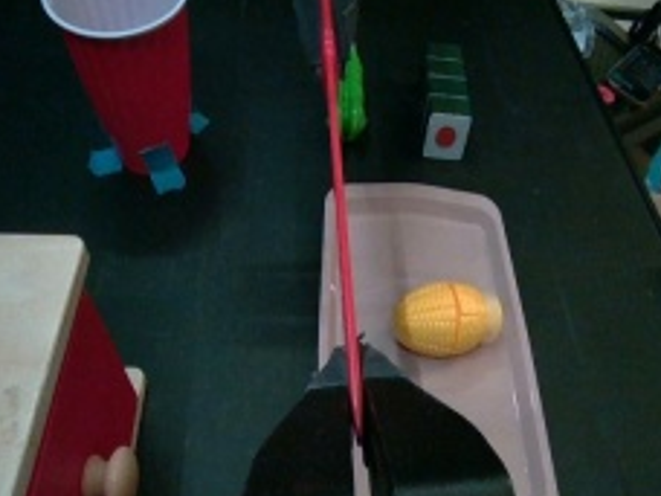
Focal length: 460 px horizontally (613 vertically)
To centre the flat salmon-pink plastic board seen at (523, 390) in a zoomed-in view, which direction should the image itself be dragged, right or left?
(a) left
(b) right
=> (a) left
Is a leftward sweep from the image centre the one that risks meeting the flat salmon-pink plastic board seen at (523, 390)?
(a) no
(b) yes
=> (a) no
